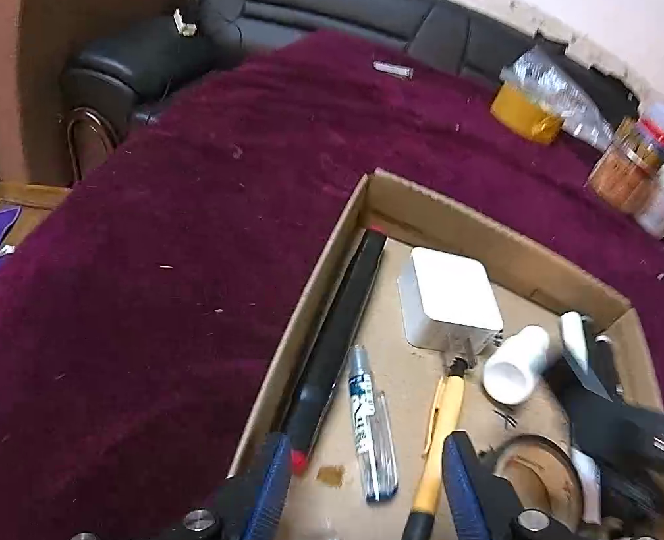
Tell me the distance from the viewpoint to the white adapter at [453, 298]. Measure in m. 0.183
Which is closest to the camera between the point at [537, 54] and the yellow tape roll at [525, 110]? yellow tape roll at [525, 110]
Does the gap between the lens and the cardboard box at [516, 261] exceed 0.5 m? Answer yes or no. no
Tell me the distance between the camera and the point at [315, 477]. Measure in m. 0.131
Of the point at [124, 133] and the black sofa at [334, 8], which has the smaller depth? point at [124, 133]
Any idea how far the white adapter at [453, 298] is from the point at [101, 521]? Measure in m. 0.172
